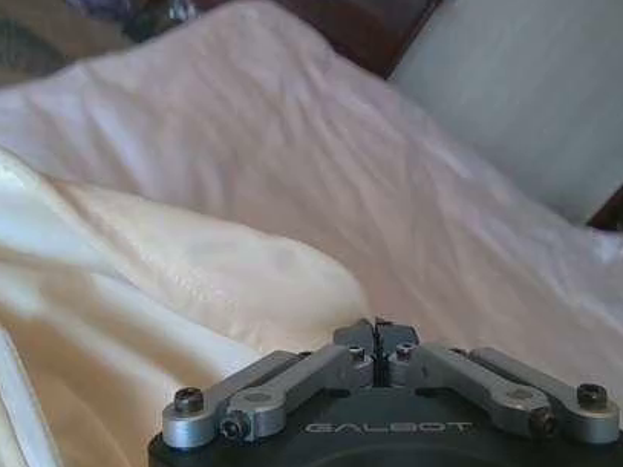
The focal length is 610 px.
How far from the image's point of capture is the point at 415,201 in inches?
34.82

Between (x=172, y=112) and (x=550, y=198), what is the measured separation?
3.369m

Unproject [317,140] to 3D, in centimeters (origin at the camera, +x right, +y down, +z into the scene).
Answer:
(1.0, -13.3, 85.1)

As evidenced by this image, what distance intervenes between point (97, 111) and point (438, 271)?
0.413 metres

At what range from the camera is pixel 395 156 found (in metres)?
1.025

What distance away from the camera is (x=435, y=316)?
60.2 centimetres

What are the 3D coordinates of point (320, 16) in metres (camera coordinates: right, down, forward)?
(0.045, -1.031, 2.798)

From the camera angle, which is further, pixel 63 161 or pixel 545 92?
pixel 545 92

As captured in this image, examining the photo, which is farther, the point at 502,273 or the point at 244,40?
the point at 244,40

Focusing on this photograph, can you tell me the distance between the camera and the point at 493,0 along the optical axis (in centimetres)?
313.9

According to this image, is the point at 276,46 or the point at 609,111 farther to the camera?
the point at 609,111

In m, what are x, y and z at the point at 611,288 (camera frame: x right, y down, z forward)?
(0.621, 0.114, 1.225)

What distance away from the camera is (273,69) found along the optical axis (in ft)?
3.301

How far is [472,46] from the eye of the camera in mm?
3254

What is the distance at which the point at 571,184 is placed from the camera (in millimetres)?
3542

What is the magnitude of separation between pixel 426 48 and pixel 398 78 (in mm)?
226

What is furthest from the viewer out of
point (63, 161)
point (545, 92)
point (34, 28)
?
point (545, 92)

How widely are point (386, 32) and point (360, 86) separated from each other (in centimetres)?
163.8

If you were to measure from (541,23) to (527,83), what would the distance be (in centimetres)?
33.1

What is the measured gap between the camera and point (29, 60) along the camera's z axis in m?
1.944

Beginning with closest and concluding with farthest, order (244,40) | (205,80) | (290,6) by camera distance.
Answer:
(205,80) → (244,40) → (290,6)

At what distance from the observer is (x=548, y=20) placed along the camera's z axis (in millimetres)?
3156

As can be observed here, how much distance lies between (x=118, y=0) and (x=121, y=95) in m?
2.448
